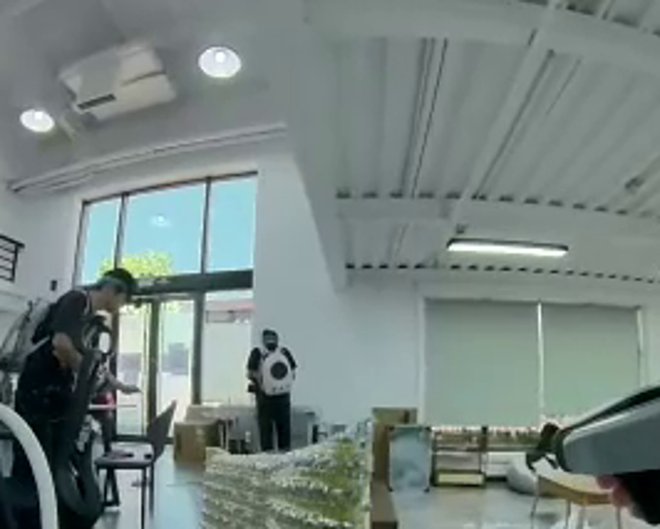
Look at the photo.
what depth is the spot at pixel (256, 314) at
489.4 cm
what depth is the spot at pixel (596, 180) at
289.3 cm
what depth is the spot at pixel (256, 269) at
509.5 cm
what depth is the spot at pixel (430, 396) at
449.4 cm
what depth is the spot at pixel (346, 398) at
448.7 cm
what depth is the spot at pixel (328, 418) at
440.7 cm
